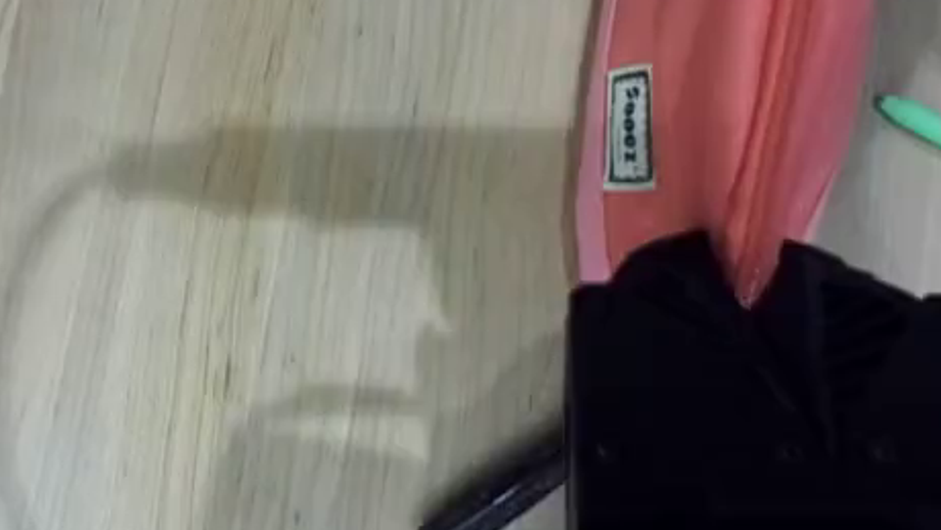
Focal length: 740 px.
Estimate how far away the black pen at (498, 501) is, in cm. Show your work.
Actual size ≈ 1.6 cm
Edges: (482, 477), (511, 520)
Apparent size = √((511 - 482)² + (520 - 477)²) = 52 px
Distance from the camera = focal length × actual size / apparent size = 740 × 1.6 / 52 = 22.8 cm
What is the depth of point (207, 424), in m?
0.237
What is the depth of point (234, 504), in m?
0.237
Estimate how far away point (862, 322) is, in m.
0.127
